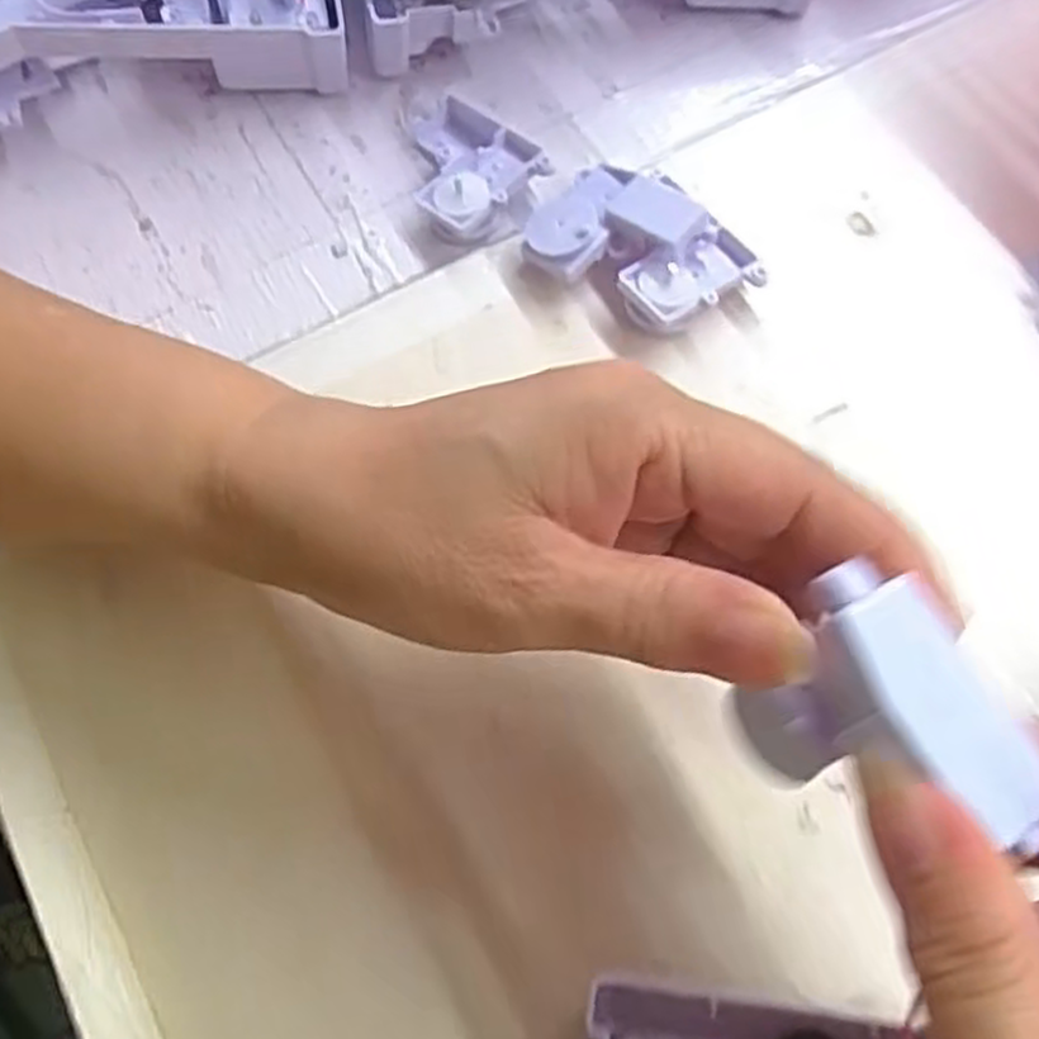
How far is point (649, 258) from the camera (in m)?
0.291
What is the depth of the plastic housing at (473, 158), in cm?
32.4
